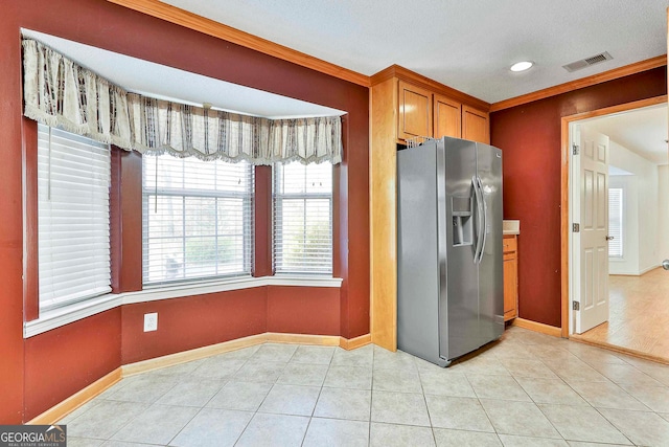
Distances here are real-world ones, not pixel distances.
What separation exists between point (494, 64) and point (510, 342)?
2.43 metres

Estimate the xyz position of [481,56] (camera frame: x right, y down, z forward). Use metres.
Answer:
(1.13, -1.29, 2.41)

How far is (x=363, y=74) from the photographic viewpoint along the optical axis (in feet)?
9.01

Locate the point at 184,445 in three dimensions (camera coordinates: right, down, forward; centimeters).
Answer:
(-76, 112, 158)

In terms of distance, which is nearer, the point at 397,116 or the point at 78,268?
the point at 78,268

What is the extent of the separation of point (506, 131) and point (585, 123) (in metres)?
0.68

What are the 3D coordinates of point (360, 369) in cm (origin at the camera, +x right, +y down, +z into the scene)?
(20, 111, 238)

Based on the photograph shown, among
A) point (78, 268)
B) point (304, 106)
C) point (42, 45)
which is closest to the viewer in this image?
point (42, 45)

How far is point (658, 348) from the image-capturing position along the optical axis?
8.57 feet

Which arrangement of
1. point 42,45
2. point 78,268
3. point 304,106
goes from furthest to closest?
point 304,106, point 78,268, point 42,45

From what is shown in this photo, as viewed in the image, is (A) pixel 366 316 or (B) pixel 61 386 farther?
(A) pixel 366 316

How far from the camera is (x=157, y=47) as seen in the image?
1881mm

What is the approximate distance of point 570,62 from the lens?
98.2 inches

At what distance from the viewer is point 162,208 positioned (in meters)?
2.48

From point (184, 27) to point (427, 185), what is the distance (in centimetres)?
199

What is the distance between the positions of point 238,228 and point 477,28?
7.82ft

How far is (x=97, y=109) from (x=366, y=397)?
2498 millimetres

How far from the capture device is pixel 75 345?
191 cm

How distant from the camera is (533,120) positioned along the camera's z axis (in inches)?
126

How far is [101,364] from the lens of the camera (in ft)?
6.83

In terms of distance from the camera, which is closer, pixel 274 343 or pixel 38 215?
pixel 38 215

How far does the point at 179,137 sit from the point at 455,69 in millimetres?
2315

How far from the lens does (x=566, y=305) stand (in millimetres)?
2967
